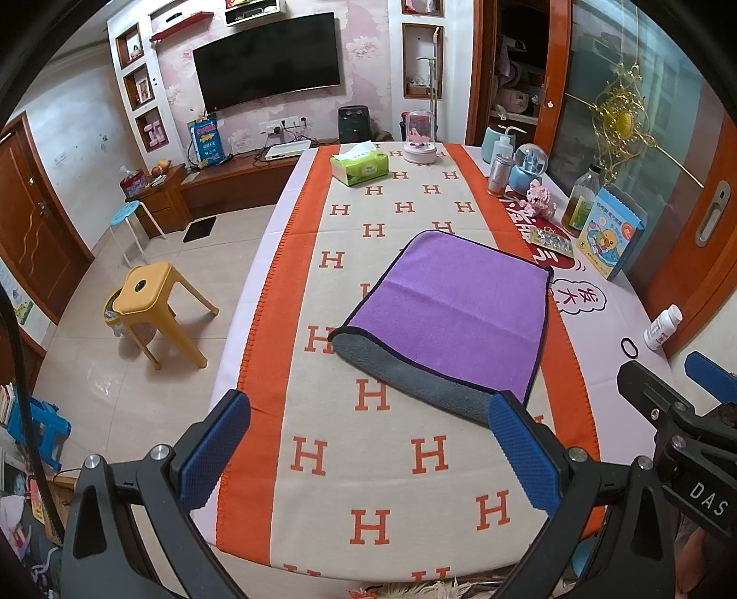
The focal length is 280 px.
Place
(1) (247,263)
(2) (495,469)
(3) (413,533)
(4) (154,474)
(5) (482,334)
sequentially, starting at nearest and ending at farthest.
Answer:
1. (4) (154,474)
2. (3) (413,533)
3. (2) (495,469)
4. (5) (482,334)
5. (1) (247,263)

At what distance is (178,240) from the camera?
6.214ft

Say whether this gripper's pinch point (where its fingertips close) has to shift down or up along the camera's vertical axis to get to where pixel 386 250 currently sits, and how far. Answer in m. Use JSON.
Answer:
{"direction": "up", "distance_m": 0.152}

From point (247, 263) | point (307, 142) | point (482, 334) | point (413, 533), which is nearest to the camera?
point (413, 533)

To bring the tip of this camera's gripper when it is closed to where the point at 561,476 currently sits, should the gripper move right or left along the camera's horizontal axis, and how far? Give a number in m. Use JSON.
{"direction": "right", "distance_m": 0.056}

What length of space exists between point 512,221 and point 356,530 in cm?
67.7

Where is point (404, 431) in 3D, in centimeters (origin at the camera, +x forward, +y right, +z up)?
(33.1, 4.7, -15.0)

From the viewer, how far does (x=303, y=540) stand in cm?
24.8

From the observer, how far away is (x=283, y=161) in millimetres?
1725

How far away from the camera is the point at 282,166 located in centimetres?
174.9

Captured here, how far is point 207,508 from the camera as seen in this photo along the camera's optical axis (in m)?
0.261

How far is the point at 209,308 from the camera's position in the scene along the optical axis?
1.370 meters

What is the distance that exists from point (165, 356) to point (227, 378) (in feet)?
4.172

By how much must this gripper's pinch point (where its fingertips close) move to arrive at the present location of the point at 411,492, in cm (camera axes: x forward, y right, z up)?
(15.2, 5.3, -17.9)

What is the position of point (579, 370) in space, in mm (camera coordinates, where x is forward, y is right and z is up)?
(356, 344, -95)

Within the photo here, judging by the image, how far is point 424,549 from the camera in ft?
0.775

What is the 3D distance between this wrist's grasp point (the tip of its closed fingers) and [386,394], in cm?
24.6

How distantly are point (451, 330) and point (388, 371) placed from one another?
0.387 feet

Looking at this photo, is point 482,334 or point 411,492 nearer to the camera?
point 411,492

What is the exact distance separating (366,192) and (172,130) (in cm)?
227.3

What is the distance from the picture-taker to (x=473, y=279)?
0.472m

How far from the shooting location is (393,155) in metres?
0.819

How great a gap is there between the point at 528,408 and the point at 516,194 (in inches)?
24.04

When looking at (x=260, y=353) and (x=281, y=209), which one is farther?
(x=281, y=209)

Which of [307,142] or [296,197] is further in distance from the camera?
[307,142]

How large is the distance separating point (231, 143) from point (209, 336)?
1.696 metres

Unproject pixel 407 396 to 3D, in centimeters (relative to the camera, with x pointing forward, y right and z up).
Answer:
(36.0, 5.4, -11.1)
